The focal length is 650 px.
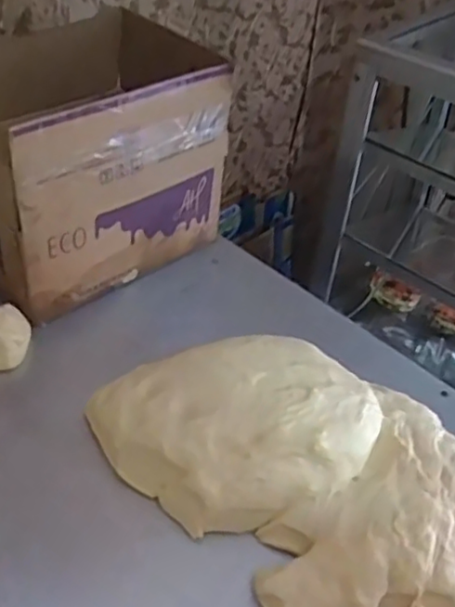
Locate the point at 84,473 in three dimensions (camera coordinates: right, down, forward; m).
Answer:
(-0.158, 0.187, 0.710)

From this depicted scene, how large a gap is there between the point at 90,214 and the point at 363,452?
0.422 metres

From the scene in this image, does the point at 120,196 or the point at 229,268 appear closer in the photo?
the point at 120,196

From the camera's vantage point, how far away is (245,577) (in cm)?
63.9

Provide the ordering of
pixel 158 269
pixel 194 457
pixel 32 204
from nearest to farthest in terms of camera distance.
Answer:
pixel 194 457 < pixel 32 204 < pixel 158 269

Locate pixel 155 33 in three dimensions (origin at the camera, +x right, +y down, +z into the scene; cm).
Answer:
(-10.5, -39.3, 92.4)

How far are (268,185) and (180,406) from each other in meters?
1.155

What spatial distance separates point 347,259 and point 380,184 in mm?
168

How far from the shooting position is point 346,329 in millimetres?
907

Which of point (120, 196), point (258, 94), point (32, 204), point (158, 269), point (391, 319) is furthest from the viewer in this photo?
point (258, 94)

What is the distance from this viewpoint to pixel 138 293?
922 mm

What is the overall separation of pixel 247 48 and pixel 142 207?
0.710m

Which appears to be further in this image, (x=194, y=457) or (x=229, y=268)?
(x=229, y=268)

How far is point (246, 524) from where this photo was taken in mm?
649

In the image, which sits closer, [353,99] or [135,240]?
[135,240]

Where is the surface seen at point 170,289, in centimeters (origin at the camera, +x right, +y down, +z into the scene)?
(-8.3, -2.1, 94.0)

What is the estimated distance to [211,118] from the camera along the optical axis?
0.835 meters

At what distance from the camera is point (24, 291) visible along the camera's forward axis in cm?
79.9

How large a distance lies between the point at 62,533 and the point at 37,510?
0.138ft

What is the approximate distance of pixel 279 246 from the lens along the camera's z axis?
6.170 ft

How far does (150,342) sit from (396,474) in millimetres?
386

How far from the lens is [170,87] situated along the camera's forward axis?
76.6 cm

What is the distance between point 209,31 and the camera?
1275mm
